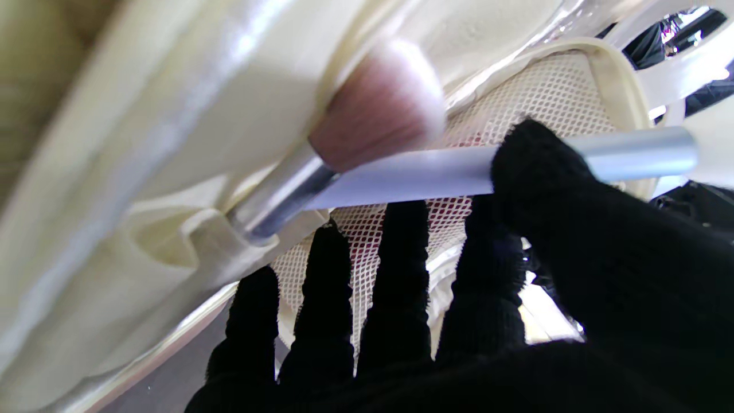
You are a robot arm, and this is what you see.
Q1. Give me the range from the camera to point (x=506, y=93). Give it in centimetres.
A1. 16 centimetres

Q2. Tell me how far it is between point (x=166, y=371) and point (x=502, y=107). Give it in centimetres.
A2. 41 centimetres

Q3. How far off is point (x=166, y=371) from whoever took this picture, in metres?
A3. 0.34 metres

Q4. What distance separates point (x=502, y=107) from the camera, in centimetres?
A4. 16 centimetres

